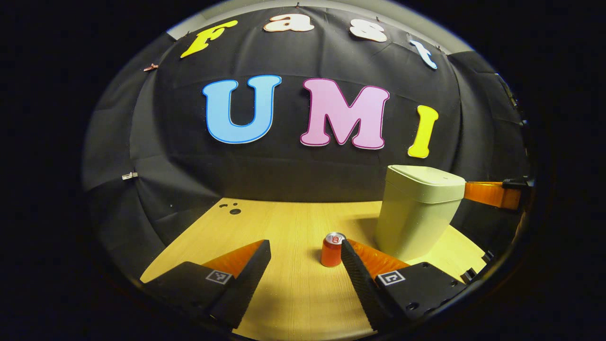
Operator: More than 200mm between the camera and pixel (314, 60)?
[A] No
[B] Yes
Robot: B
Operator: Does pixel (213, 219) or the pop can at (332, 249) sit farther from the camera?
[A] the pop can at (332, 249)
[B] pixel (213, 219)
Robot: B
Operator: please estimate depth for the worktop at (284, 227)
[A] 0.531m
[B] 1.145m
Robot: A
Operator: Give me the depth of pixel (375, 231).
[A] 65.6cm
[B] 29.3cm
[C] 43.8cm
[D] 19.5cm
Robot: C
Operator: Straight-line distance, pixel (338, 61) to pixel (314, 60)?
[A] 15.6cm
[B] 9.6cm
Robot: B
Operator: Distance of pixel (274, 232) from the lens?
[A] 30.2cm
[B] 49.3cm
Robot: B
